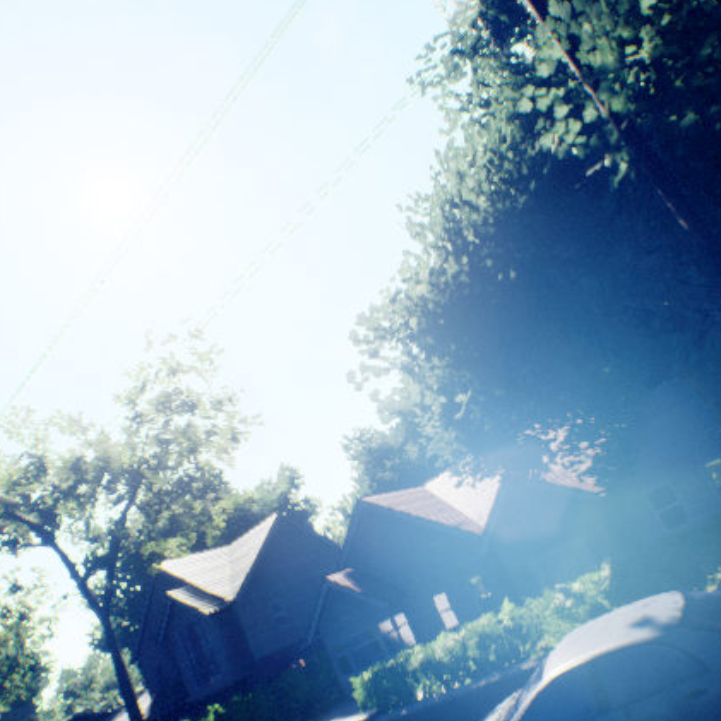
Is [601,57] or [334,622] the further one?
[334,622]

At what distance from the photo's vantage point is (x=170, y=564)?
33634mm

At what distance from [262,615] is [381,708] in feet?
66.2

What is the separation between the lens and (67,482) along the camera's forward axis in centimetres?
2608

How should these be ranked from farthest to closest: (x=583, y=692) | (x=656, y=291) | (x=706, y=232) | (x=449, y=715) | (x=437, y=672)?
(x=437, y=672)
(x=449, y=715)
(x=656, y=291)
(x=706, y=232)
(x=583, y=692)

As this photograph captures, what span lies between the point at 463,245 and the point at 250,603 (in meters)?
26.7

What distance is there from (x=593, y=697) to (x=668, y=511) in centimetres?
2457

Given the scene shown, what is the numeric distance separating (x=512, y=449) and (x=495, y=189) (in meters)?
5.55

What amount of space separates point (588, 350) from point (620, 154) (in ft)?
9.84

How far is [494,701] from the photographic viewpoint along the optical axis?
10.0 m

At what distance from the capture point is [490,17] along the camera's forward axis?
11.9 meters

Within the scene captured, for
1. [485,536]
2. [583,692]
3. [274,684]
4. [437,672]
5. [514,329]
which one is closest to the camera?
[583,692]

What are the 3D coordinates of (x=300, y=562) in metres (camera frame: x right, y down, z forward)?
(-3.69, 13.03, 34.40)

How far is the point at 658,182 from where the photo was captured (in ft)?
21.4

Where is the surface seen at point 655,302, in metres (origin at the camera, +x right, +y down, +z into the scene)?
(4.74, -0.91, 8.41)

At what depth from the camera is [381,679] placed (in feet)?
42.4

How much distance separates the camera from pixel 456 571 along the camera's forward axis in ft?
70.9

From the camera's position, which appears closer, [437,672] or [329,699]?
[437,672]

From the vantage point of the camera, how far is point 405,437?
232 feet

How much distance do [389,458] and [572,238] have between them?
6201 centimetres

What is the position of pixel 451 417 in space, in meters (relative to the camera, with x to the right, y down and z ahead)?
(2.29, 1.44, 13.26)

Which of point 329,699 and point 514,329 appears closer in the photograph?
point 514,329

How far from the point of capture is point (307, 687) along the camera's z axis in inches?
998
